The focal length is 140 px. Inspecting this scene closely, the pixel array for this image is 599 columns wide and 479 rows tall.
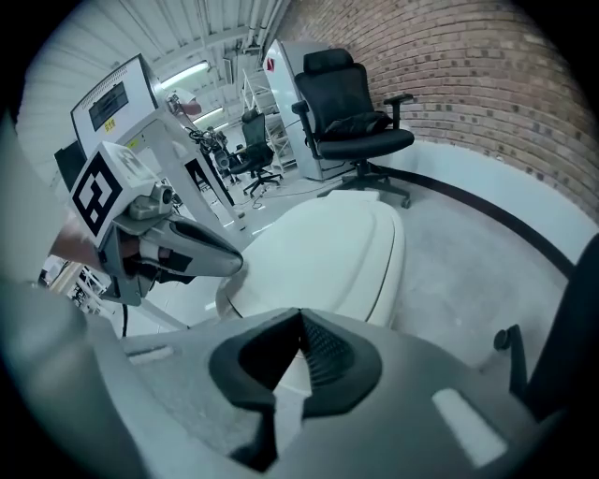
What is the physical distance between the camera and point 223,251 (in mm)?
145

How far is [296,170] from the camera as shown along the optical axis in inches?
88.93

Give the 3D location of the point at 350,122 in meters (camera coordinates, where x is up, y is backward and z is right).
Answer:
(0.692, -0.665, 0.288)

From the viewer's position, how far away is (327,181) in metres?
1.49

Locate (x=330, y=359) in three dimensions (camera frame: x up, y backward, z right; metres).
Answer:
(-0.068, -0.065, 0.017)

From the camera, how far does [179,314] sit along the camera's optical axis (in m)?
0.66

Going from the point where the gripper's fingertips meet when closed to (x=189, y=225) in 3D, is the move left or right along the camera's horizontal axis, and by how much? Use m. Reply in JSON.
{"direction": "left", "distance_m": 0.127}

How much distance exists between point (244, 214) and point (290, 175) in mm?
1083

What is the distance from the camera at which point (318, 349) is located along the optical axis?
77mm

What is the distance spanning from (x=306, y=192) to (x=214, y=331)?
1.46 meters

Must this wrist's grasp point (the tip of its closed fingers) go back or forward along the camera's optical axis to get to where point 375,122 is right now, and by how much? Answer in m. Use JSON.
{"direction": "forward", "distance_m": 0.521}

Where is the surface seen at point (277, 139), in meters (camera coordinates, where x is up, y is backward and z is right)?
(1.830, -2.259, -0.437)

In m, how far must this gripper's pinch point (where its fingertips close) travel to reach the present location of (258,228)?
1.09

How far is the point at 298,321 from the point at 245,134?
7.961ft

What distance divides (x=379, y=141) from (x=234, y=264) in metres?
0.76

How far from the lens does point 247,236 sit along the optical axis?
1.10m

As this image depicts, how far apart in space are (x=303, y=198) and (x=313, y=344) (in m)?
1.31

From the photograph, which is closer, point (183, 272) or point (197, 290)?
point (183, 272)

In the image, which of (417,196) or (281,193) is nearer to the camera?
(417,196)

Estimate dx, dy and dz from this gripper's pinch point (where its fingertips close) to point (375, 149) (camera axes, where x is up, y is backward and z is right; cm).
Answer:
(47.3, -44.0, 35.1)

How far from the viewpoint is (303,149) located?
1.37m

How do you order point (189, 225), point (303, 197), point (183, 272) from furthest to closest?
point (303, 197), point (189, 225), point (183, 272)

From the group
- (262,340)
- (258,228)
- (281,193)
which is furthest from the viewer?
(281,193)

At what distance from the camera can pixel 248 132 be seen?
1.68 metres

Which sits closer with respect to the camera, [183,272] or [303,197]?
[183,272]

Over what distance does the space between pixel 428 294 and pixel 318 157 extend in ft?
3.04

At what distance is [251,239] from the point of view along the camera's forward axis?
40.95 inches
